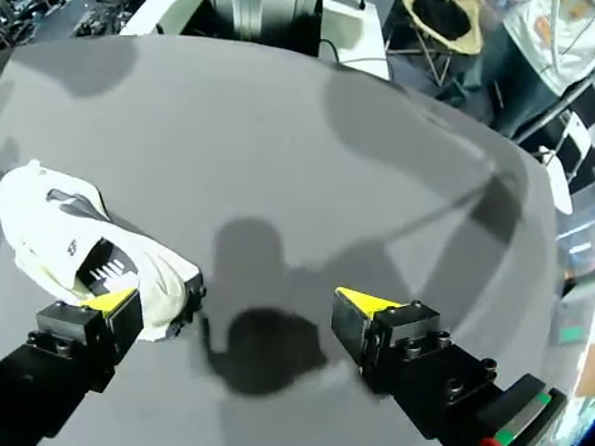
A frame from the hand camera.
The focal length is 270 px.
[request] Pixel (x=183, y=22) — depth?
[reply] 57.1cm
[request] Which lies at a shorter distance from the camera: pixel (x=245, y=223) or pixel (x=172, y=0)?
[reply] pixel (x=245, y=223)
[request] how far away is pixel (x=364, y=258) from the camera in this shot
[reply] 28.8cm
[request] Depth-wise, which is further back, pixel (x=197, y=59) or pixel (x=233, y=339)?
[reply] pixel (x=197, y=59)
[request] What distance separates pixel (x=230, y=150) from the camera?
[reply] 28.4cm
